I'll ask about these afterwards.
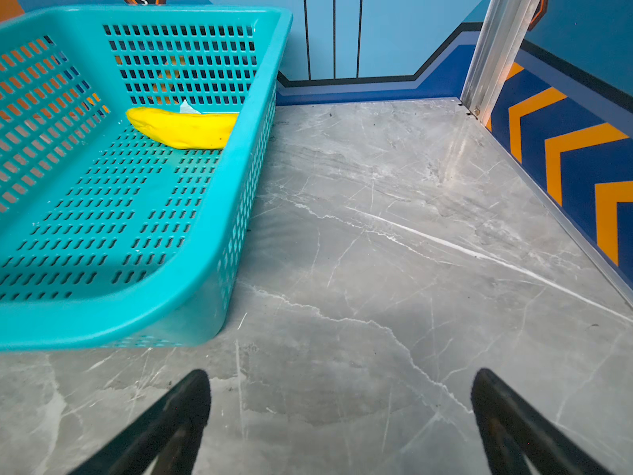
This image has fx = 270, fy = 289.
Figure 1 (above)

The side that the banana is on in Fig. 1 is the left.
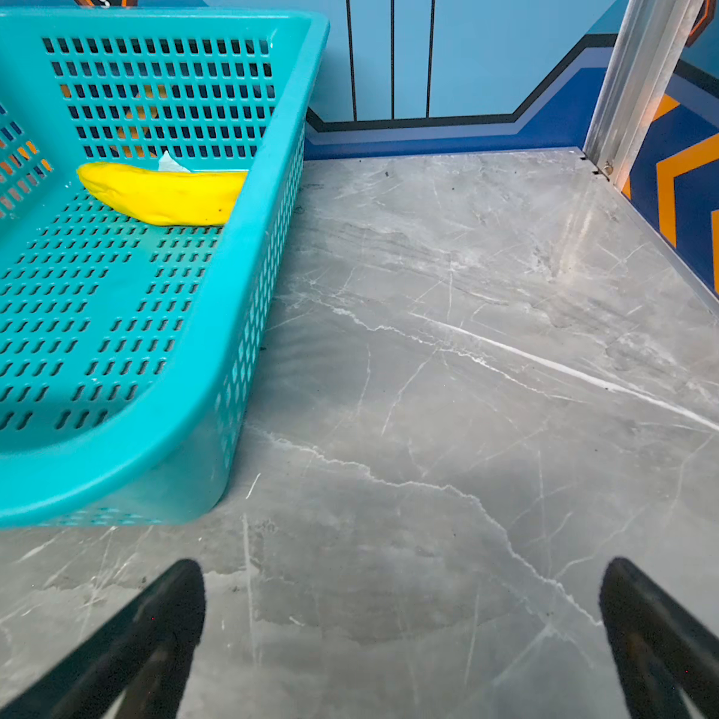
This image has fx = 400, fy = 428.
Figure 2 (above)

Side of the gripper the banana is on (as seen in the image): left
